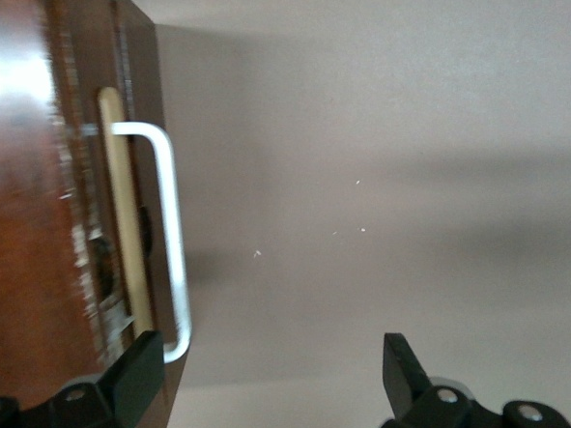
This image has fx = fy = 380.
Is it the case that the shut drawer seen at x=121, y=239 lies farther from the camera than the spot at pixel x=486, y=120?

No

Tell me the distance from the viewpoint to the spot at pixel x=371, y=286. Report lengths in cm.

43.8 cm

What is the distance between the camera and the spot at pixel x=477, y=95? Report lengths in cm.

39.1 cm

